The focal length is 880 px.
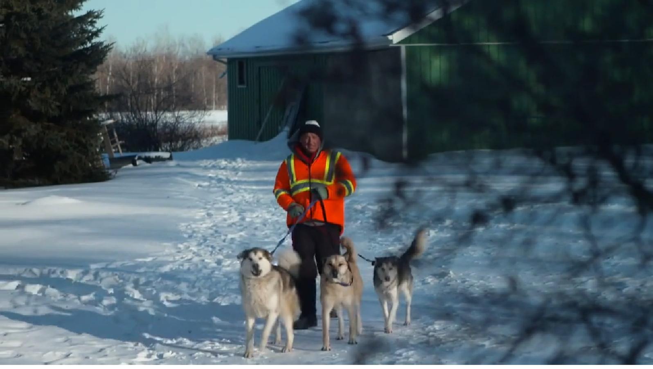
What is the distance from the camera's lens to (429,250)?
2.69 meters

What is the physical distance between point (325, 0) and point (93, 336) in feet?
20.0

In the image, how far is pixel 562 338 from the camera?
2570mm

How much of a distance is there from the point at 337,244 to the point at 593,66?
5629 mm

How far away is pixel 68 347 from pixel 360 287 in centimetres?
252

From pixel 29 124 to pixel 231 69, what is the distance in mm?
14310

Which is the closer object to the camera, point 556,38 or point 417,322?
point 556,38

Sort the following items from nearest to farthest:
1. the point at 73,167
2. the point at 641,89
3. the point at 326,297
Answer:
1. the point at 641,89
2. the point at 326,297
3. the point at 73,167

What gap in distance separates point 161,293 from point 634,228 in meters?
7.38

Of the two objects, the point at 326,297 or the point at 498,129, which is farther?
the point at 326,297

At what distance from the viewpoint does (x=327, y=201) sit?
7766 mm

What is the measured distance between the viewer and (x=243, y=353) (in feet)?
23.4

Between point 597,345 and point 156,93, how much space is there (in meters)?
39.5

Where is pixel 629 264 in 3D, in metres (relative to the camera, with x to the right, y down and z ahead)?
(0.88, 0.23, 2.55)

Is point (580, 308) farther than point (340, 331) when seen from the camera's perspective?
No

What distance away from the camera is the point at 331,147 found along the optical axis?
7.63ft

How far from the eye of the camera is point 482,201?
99.0 inches

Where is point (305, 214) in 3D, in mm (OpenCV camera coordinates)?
(-185, 268, 7715)

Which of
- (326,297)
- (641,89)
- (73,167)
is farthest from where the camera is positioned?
(73,167)

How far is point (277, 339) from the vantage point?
750 cm

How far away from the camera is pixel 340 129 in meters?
2.28

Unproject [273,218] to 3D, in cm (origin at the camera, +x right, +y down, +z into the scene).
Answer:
(-93, 60, 1534)

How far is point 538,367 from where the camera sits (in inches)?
111
